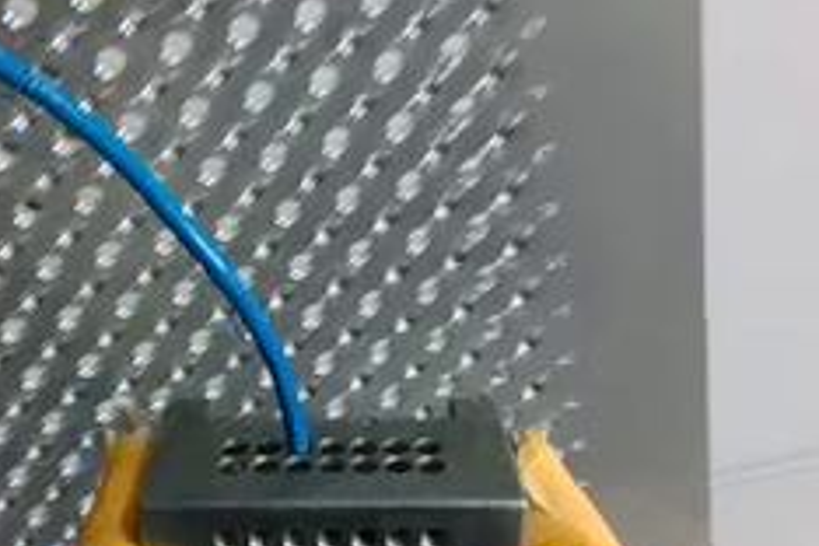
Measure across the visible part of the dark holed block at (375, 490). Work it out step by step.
Real size ≈ 4.0 cm
Edge pixels: (141, 490), (519, 490)
Apparent size = 519 - 141 = 378 px
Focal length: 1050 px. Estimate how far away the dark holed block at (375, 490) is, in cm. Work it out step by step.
Depth = focal length * real size / apparent size = 1050 * 4.0 / 378 = 11.1 cm
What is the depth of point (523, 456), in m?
0.124
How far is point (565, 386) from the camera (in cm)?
38.0
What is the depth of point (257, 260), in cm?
34.7
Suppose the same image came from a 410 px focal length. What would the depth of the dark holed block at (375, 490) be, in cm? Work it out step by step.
Depth = focal length * real size / apparent size = 410 * 4.0 / 378 = 4.3 cm
